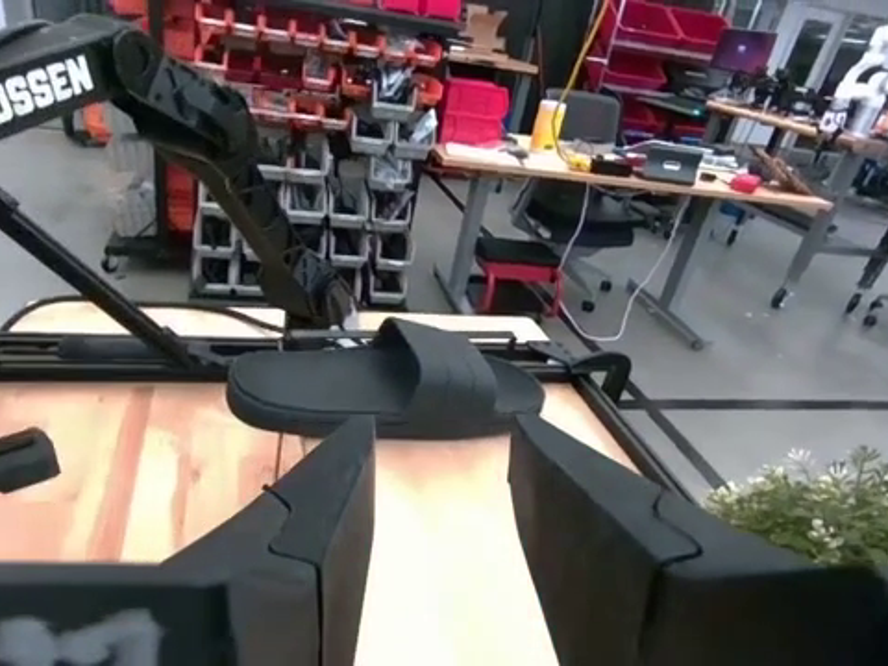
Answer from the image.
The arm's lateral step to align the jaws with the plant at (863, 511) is 10.8 in right.
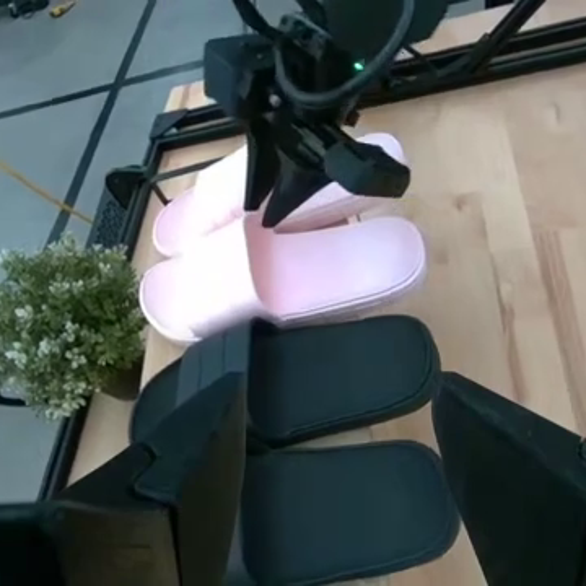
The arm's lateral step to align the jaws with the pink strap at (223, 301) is 2.5 in left.
